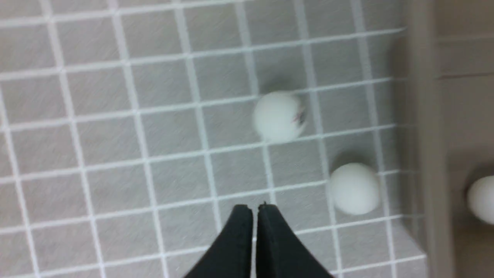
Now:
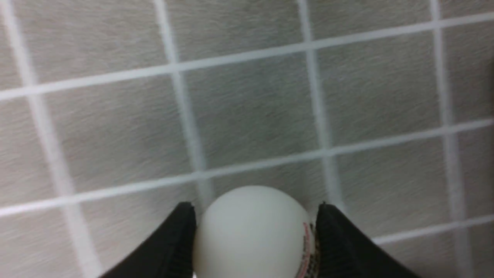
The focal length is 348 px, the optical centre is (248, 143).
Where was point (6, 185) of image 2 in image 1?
[168, 95]
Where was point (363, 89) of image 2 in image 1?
[321, 61]
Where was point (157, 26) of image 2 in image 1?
[237, 31]
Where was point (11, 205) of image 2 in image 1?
[169, 104]
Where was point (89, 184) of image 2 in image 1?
[203, 96]
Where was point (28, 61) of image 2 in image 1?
[184, 42]
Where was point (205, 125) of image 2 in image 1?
[254, 73]
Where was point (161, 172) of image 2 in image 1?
[234, 93]
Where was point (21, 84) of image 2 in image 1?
[180, 52]
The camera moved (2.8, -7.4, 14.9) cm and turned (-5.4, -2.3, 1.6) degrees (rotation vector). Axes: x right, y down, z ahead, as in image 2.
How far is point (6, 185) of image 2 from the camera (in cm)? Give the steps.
Match in image 1: (168, 95)
Lens distortion: small
Without the rotation = (168, 95) rotated by (5.4, 2.3, -1.6) degrees = (180, 64)
Shift in x = 180 - 6 = 174 px
Pixels from centre = 180 - 248 = -68 px
Depth = (focal length × move right - pixels from centre × move ahead) / shift = (348 × 2.8 - (-68) × 14.9) / 174 = (974.4 - (-1013.2)) / 174 = 1987.6 / 174 = 11.4 cm
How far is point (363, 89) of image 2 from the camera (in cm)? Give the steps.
Match in image 1: (321, 61)
Lens distortion: small
Without the rotation = (321, 61) rotated by (5.4, 2.3, -1.6) degrees = (335, 22)
Shift in y = 22 - 89 = -67 px
Pixels from centre = 22 - 143 = -121 px
Depth = (focal length × move down - pixels from centre × move ahead) / shift = (348 × (-7.4) - (-121) × 14.9) / (-67) = (-2575.2 - (-1802.9)) / (-67) = -772.3 / (-67) = 11.5 cm
